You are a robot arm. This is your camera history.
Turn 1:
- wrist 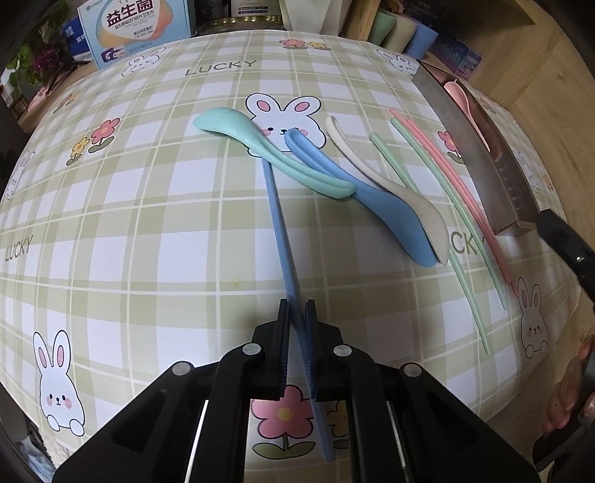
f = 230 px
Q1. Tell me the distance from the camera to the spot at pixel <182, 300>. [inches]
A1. approximately 4.9 inches

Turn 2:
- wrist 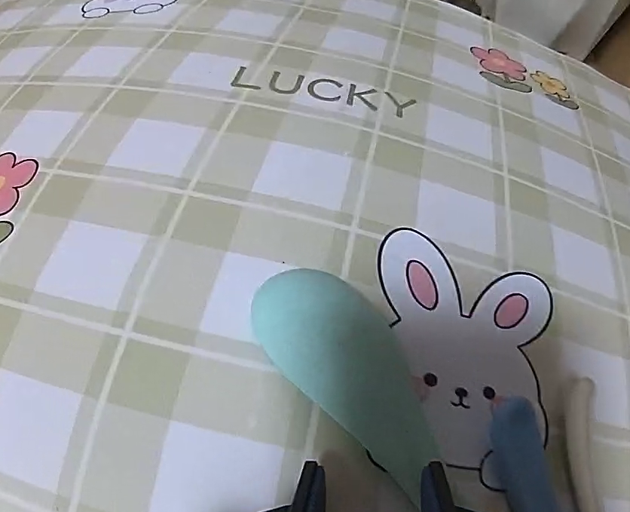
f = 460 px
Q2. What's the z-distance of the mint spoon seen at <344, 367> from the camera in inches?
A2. approximately 5.3 inches

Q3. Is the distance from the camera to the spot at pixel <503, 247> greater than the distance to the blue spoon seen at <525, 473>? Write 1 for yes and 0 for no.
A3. 1

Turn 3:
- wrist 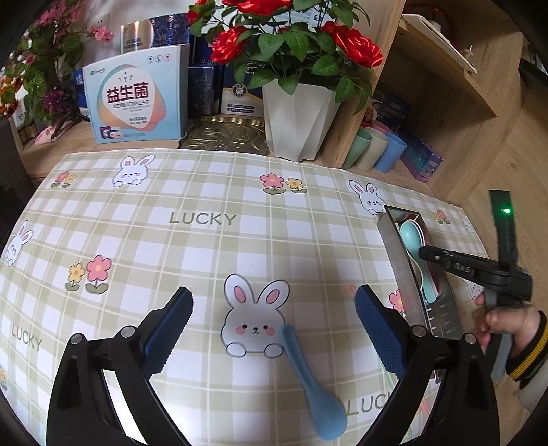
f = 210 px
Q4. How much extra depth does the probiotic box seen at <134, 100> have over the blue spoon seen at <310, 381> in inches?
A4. approximately 6.6 inches

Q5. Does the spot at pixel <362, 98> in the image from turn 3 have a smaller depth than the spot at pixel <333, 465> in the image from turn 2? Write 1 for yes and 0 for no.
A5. 0

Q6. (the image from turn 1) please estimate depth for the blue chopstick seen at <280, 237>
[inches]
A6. approximately 5.7 inches

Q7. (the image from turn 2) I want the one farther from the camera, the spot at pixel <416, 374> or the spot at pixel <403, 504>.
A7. the spot at pixel <416, 374>

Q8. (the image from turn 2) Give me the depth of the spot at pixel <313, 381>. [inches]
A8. approximately 5.3 inches

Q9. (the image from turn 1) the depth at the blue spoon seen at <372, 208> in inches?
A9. approximately 6.0 inches

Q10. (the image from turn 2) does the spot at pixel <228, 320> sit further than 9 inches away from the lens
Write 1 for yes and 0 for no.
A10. 0

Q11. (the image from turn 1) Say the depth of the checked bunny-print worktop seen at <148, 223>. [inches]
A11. approximately 5.4 inches

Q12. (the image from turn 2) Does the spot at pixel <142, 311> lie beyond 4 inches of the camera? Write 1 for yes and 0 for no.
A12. 1

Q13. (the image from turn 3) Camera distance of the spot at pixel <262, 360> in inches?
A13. approximately 7.2 inches

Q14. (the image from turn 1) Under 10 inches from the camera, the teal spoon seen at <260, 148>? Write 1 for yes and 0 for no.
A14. 1

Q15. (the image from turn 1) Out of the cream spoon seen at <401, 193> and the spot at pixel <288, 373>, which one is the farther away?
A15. the cream spoon seen at <401, 193>

